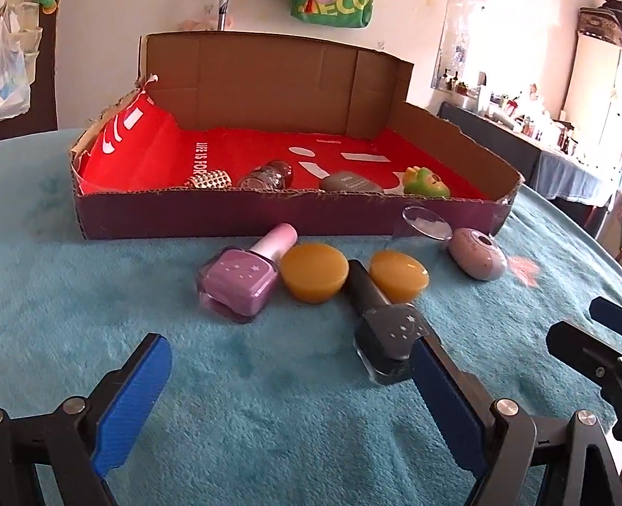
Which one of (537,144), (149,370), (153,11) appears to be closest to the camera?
(149,370)

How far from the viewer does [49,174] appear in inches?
9.60

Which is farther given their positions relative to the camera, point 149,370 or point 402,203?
point 402,203

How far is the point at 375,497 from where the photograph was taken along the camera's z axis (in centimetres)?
9.2

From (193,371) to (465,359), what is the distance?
0.14 meters

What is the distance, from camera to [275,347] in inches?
5.69

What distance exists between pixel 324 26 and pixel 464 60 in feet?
2.63

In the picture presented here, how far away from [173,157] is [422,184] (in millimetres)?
242

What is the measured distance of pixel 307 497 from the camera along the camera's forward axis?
90 mm

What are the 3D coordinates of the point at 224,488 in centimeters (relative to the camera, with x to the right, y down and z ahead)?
(-2.8, 8.2, 8.7)

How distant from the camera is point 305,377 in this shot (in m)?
0.13

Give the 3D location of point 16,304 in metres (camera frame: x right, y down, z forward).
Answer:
(-0.162, 0.030, 0.120)

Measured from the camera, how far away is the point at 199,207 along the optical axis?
180 mm

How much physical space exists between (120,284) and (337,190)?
17.4 cm

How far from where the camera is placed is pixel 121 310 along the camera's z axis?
0.14 meters

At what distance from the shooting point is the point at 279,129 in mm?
418

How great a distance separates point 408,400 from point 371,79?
415 millimetres

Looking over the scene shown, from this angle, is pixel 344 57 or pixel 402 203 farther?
pixel 344 57

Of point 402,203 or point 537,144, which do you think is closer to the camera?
point 402,203

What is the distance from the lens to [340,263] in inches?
6.97

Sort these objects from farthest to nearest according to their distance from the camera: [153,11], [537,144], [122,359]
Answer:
1. [537,144]
2. [153,11]
3. [122,359]

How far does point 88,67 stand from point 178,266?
1314 mm

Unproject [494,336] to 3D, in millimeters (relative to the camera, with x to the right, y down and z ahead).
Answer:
(115, 52, 173)
